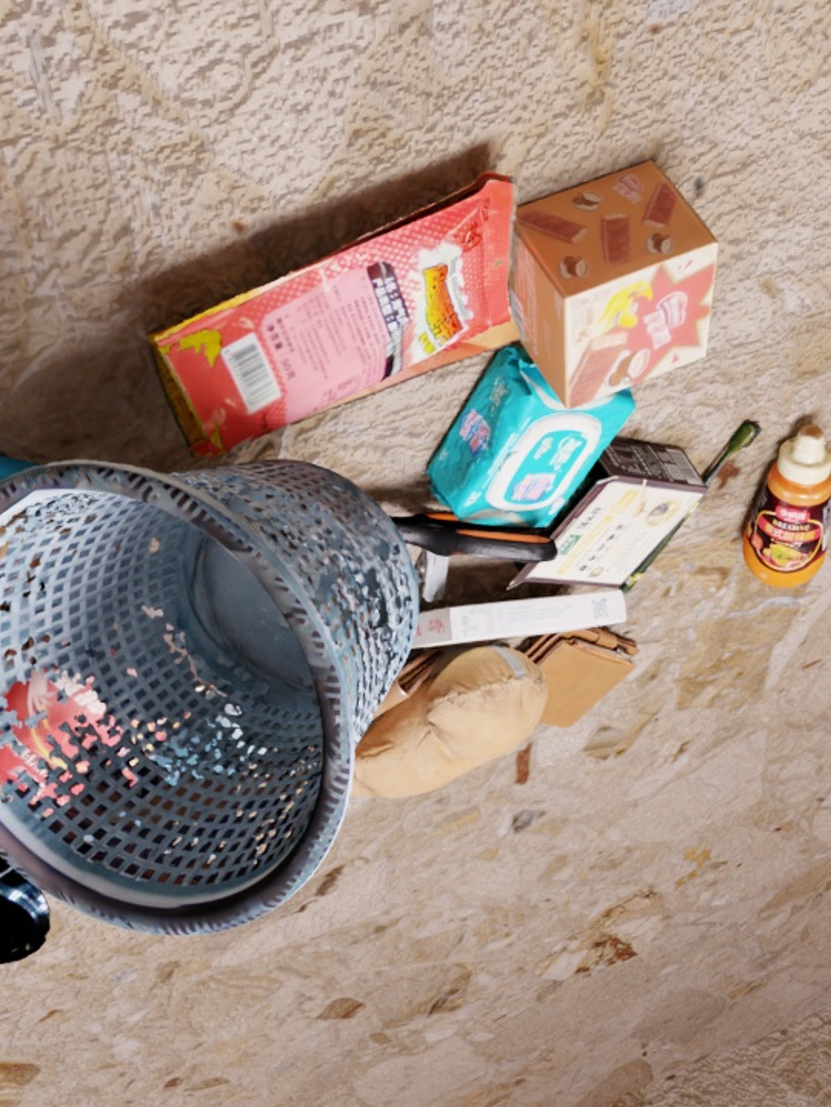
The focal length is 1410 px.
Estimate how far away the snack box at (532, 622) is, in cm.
106.2
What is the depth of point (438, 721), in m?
1.054
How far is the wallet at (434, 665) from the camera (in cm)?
114.6
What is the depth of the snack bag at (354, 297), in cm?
76.4
